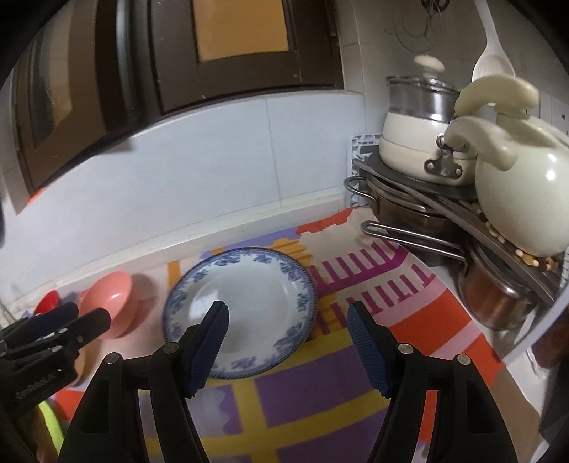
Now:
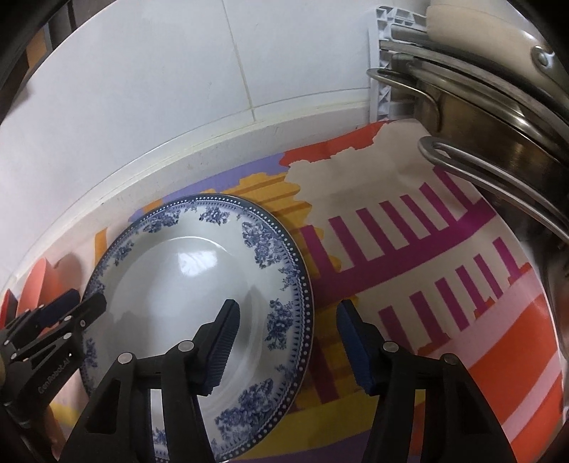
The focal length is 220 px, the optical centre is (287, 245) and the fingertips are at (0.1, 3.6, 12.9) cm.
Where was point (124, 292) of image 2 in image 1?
[204, 297]
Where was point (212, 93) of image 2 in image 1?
[260, 188]
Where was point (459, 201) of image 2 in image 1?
[391, 249]
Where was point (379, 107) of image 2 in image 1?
[351, 197]
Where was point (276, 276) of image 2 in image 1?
[299, 284]
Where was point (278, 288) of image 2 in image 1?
[300, 289]
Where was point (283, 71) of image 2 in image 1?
[299, 178]
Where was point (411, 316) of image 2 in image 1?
[362, 300]
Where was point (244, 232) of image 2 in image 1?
[281, 267]
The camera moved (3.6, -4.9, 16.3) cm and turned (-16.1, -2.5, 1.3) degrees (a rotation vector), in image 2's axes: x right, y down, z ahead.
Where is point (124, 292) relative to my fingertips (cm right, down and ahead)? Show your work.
Same point in image 1: (204, 297)
Lens distortion: too large to triangulate
Estimated depth ≈ 15.4 cm
Right of the camera ≈ -14.7 cm
Down from the camera ≈ 4.3 cm
Offset = (right, down, depth) - fingertips = (-14.7, 4.3, 15.4) - (0.1, 3.6, 12.9) = (-14.8, 0.7, 2.5) cm
Between the fingers? no
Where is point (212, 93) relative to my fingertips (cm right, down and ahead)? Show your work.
Same point in image 1: (260, 188)
Lens distortion: too large to triangulate
Estimated depth ≈ 16.1 cm
Right of the camera ≈ -7.0 cm
Down from the camera ≈ -14.2 cm
Offset = (right, down, depth) - fingertips = (-7.0, -14.2, 16.1) - (0.1, 3.6, 12.9) = (-7.1, -17.8, 3.2) cm
Between the fingers? no
